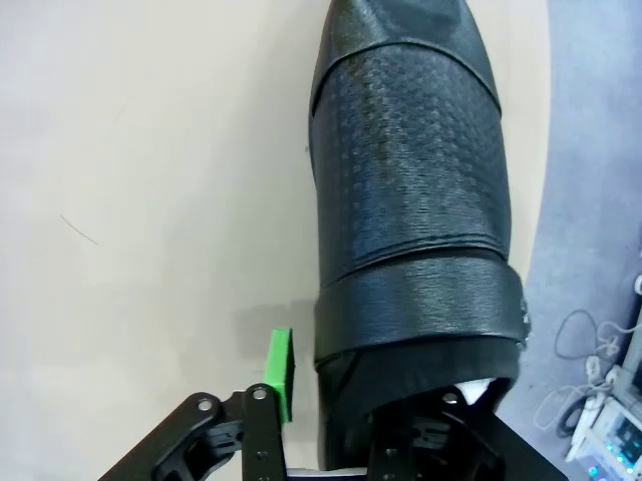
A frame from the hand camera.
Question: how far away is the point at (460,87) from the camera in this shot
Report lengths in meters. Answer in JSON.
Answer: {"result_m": 0.119}

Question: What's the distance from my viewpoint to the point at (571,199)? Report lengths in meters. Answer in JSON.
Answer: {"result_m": 1.122}

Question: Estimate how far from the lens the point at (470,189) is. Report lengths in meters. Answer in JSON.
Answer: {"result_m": 0.106}

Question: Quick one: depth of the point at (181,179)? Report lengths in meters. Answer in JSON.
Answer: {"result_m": 0.162}

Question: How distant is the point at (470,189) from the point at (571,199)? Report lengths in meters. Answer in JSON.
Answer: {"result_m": 1.356}

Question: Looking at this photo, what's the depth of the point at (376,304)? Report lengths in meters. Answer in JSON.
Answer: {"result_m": 0.100}

